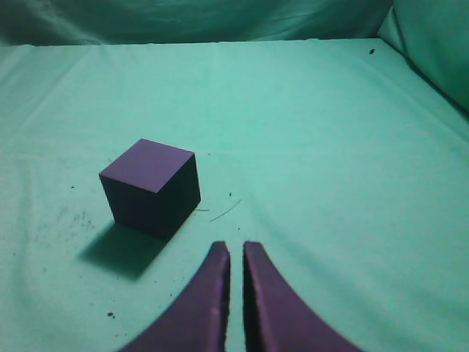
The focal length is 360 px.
> Follow the gripper's pointing line: does it get within 50 mm of the small purple cube at (149,188)? True or false?
false
> Where does the green cloth at (330,147) sit, left or right, with respect to the gripper?
right
> i need the depth for the small purple cube at (149,188)
Give it in millimeters. Number only.
263
> Does the TCP fall short of the green cloth at (330,147) after 500 mm along its heading? True or false?
false
